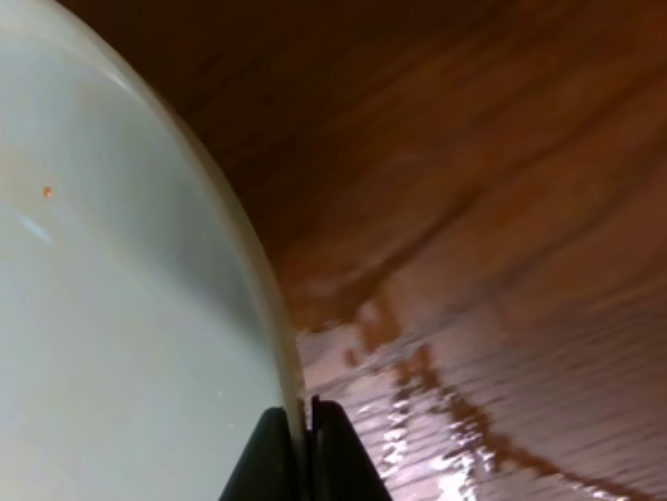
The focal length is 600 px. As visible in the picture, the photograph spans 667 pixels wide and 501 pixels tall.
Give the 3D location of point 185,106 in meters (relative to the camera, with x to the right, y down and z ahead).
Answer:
(-0.047, -0.045, 0.183)

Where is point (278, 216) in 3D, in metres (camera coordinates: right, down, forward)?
(-0.017, -0.011, 0.186)

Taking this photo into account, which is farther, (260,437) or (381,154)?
(381,154)

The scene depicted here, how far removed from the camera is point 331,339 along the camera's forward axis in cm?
19.3

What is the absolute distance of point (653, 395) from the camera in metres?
0.180

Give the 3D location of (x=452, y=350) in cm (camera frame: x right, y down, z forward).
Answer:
(3.6, 3.1, 18.7)

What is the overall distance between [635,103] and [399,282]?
0.263 ft

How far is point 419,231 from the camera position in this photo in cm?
18.0

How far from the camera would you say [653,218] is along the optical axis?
0.549 ft

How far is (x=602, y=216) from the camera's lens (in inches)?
6.67

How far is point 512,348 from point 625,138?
0.067 meters

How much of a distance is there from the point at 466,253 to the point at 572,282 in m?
0.030

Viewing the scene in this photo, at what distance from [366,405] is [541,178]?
89 millimetres

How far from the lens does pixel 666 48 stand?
0.157 m

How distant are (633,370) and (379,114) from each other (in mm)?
105

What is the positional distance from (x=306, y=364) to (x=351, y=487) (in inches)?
5.15

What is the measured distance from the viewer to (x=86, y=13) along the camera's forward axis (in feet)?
0.595

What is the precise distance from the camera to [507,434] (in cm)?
19.0

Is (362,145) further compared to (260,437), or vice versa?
(362,145)

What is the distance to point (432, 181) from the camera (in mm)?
175
